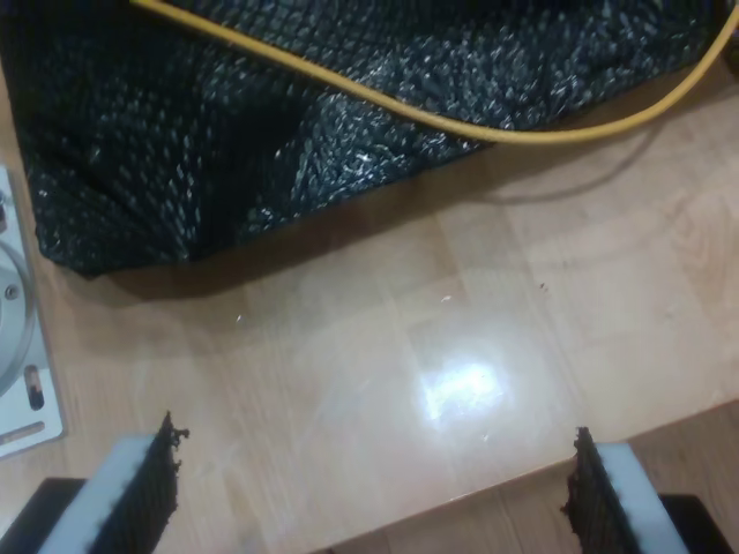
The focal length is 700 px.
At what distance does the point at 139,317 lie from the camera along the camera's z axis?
447 millimetres

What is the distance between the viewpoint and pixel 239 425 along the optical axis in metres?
0.429

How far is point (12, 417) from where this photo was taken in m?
0.426

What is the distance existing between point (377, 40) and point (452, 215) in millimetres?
115

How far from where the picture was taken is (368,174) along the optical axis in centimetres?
37.3

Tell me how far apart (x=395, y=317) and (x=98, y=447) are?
0.196 meters

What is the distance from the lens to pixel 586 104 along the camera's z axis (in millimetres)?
377

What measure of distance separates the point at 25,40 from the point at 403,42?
0.219 meters

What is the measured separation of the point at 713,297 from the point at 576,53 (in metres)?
0.164

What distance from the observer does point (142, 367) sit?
0.440m

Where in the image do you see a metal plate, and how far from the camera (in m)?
[17, 347], 0.429 m

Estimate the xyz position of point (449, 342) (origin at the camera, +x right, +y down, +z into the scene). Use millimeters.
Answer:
(43, 41, 420)

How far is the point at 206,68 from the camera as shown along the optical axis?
0.386m

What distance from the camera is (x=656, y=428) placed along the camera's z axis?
40.0 centimetres

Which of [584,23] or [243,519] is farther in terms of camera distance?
[243,519]

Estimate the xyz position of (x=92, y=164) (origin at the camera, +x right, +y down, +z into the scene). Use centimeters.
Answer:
(-15.5, -6.0, 38.6)

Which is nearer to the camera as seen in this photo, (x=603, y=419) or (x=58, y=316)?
(x=603, y=419)
